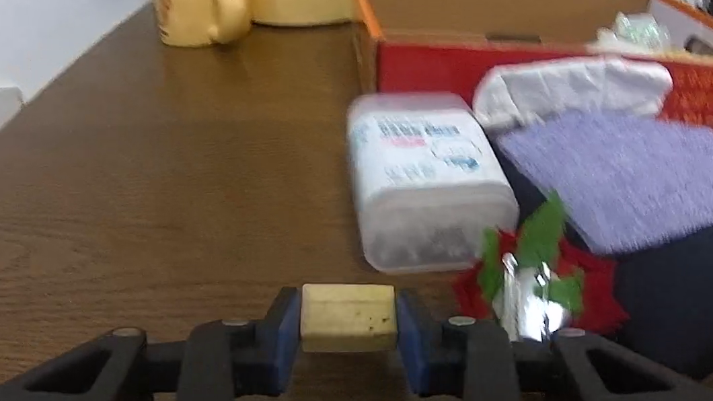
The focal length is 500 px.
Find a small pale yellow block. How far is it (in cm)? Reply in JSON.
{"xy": [349, 317], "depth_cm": 13.5}
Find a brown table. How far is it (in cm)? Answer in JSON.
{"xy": [119, 198], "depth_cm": 25.3}
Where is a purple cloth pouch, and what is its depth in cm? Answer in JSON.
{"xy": [623, 178], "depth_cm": 18.1}
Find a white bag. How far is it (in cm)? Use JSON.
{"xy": [570, 87], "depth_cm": 22.4}
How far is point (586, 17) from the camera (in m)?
0.456
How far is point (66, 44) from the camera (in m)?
0.756
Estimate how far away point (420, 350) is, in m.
0.105
